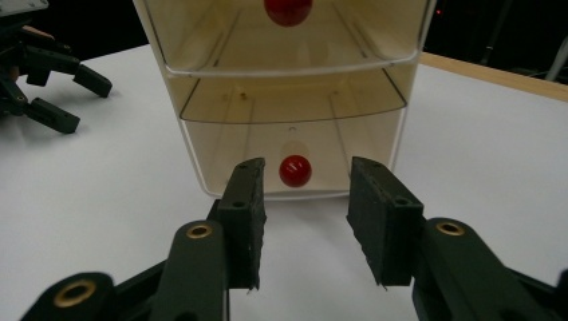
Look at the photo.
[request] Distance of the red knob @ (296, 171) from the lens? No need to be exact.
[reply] around 6 inches
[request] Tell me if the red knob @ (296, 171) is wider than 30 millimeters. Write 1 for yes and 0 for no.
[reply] 0
